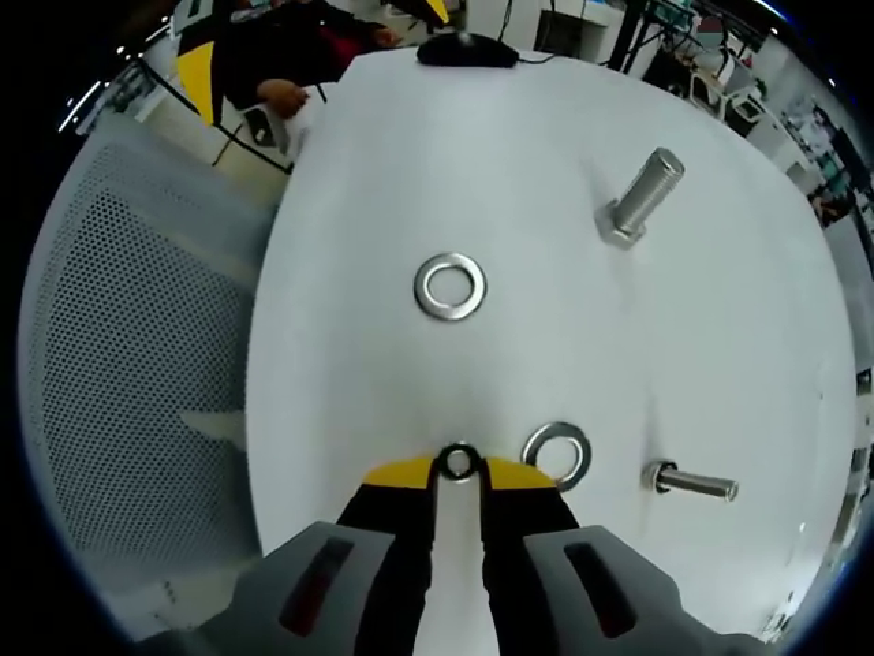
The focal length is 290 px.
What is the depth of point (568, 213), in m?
0.156
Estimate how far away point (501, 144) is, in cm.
17.3
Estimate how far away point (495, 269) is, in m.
0.147
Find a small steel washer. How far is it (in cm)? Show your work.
Pixel: (447, 260)
Edge pixels: (425, 262), (474, 311)
Size in the image = √((474 - 425)² + (311 - 262)²) = 69 px
True size ≈ 3.6 cm
Depth = focal length · true size / size in the image = 290 · 3.6 / 69 = 15.1 cm
